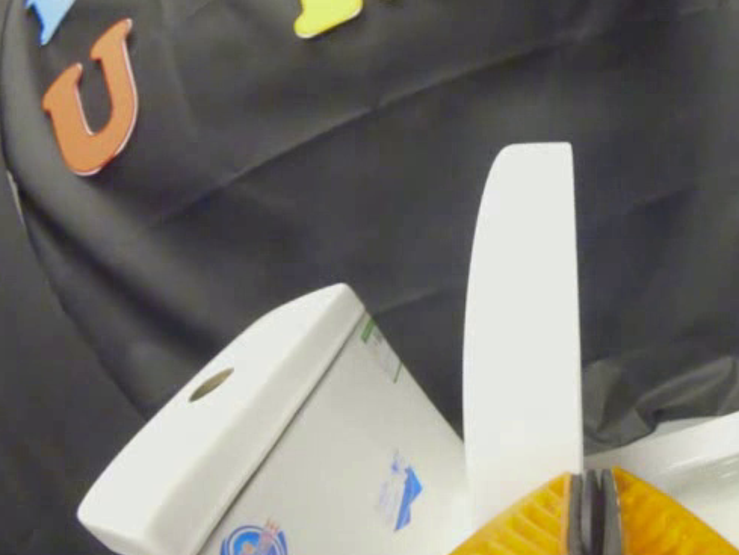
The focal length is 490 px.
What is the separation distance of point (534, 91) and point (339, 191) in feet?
1.408

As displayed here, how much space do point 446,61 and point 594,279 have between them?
0.602m

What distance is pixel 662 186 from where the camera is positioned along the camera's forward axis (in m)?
0.833

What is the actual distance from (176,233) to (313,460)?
84.7cm

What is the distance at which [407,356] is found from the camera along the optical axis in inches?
43.39

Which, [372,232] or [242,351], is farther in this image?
[372,232]

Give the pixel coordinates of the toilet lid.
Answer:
[520, 321]

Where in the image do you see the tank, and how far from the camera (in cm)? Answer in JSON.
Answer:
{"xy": [269, 457], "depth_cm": 31.1}

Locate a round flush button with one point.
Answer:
(210, 384)

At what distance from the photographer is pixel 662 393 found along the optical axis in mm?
1013

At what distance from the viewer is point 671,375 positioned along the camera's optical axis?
0.984 metres

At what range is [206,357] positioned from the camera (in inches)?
45.01

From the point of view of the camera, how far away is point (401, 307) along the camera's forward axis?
41.45 inches

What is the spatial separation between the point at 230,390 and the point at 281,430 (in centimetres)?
5.0

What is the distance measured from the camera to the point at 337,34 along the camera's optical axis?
0.820m

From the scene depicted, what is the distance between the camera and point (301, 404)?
1.205ft

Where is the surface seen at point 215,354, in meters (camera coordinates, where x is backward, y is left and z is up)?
(-1.137, 0.395, -0.201)

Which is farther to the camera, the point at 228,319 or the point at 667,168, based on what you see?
the point at 228,319

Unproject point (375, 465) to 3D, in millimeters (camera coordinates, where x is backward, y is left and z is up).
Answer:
(-406, 8, -186)

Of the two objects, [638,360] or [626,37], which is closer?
[626,37]
